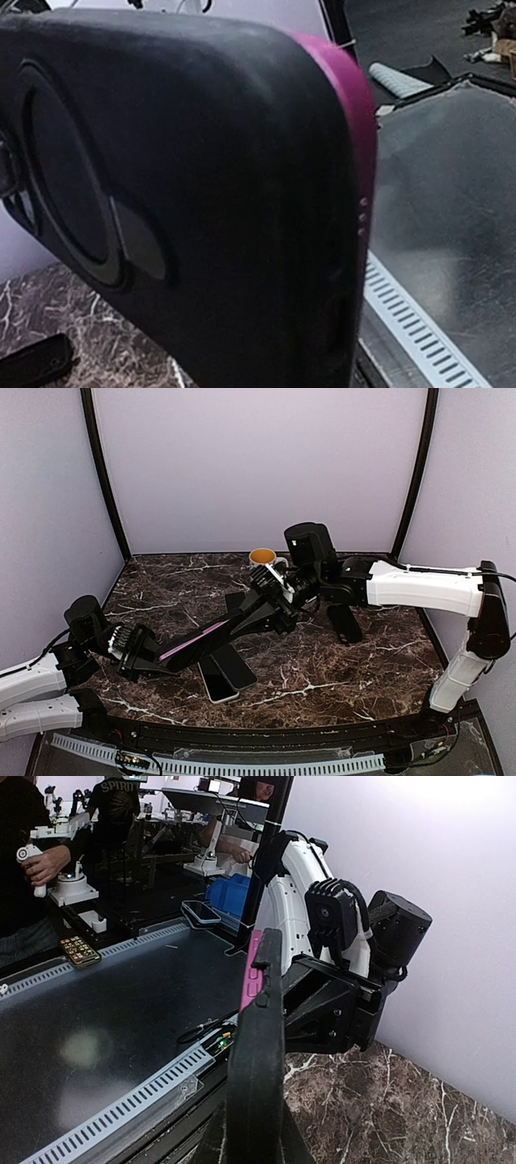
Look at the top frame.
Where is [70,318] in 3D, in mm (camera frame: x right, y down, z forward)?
(-254, 170, 613)

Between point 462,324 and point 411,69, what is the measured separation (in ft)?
11.293

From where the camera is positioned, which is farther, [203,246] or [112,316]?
[112,316]

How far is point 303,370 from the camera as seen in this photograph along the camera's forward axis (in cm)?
7.1

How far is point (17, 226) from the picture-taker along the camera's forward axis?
2.698 ft

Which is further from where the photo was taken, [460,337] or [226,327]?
[460,337]

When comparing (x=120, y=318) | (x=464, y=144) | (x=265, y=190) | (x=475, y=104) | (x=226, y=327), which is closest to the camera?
(x=265, y=190)

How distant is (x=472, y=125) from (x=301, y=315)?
0.760m

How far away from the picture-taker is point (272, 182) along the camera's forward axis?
0.178 feet

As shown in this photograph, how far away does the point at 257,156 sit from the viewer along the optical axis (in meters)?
0.054

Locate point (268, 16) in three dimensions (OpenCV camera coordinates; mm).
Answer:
(18, -301, 791)

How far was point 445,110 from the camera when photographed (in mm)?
821

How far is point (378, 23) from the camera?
4931mm

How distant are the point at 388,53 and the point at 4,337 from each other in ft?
13.060

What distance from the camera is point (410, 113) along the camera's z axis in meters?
0.854

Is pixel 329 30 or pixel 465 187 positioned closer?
pixel 465 187

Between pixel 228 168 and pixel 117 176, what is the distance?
33 millimetres

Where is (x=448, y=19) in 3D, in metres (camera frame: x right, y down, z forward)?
(1.900, -1.725, 4.376)

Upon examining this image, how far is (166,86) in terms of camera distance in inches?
2.40

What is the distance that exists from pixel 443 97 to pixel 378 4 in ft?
17.193

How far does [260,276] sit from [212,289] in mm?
14

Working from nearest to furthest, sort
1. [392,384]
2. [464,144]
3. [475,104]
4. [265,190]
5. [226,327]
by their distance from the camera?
[265,190] → [226,327] → [392,384] → [464,144] → [475,104]

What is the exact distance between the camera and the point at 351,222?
60 mm
